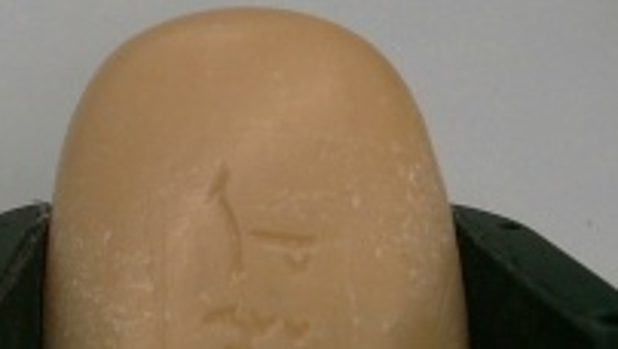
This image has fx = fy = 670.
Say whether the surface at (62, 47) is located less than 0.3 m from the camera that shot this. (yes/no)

yes

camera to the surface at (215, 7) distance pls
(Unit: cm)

approx. 25.5 cm

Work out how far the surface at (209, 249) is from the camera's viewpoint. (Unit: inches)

approx. 3.0 in

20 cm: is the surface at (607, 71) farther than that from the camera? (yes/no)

yes

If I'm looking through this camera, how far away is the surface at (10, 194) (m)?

approx. 0.197 m

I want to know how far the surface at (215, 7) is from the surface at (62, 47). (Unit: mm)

approx. 60 mm

